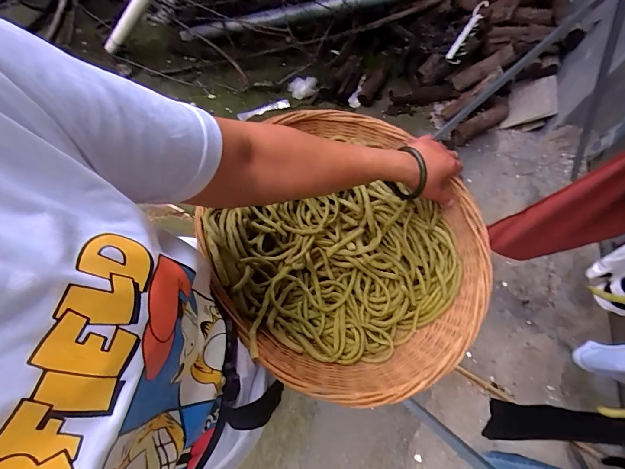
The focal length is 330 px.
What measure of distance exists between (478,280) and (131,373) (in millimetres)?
449

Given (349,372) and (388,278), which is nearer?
(349,372)

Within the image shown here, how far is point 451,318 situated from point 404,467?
98.8cm

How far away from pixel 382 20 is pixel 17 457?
2.345m

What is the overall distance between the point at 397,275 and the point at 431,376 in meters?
0.158

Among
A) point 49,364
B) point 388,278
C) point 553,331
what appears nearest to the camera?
point 49,364

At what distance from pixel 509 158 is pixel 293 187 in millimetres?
1844

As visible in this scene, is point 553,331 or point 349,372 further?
point 553,331

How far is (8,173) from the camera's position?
158mm

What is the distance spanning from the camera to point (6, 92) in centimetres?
16.1

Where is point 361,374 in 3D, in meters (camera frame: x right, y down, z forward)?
(0.068, 0.194, 0.463)

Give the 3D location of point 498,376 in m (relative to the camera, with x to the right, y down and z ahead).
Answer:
(0.733, 0.561, 1.317)

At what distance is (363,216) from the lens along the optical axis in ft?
1.807

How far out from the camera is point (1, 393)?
145 mm

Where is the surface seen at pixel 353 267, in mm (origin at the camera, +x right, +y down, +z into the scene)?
(66, 53, 539)

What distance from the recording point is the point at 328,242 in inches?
21.19

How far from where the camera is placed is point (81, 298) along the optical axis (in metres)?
0.164

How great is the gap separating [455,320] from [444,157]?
0.235 metres

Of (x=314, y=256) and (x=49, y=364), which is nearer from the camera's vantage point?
(x=49, y=364)

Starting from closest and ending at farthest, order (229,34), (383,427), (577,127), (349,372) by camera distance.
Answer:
(349,372) < (383,427) < (577,127) < (229,34)

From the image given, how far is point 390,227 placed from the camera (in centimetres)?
54.9

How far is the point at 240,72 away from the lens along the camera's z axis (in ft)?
6.868

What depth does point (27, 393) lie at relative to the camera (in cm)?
15.0
